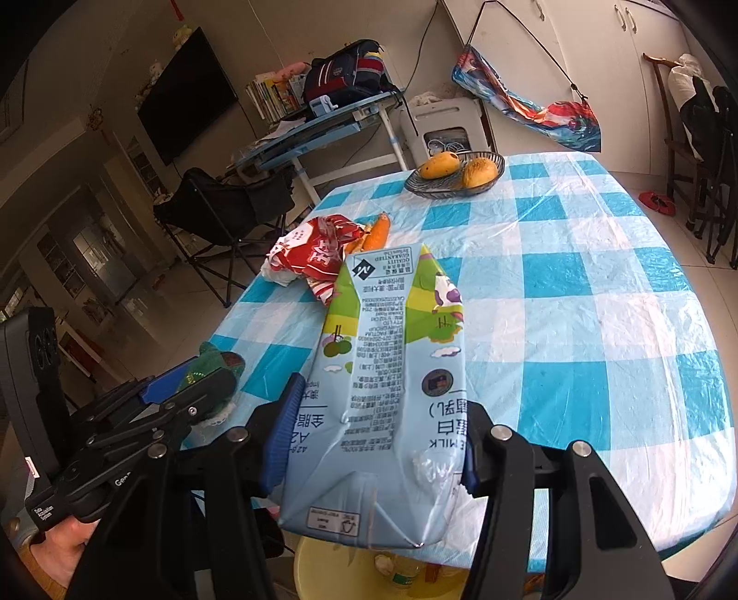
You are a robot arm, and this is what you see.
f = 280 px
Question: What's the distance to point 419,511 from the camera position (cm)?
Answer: 6.1 cm.

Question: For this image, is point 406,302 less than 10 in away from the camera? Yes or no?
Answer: Yes.

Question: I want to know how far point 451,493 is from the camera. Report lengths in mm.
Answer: 64 mm or so.

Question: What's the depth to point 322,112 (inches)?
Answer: Close to 34.0 in.

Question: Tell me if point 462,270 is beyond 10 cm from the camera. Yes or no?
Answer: Yes.

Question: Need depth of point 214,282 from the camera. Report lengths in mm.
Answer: That's 1702 mm.

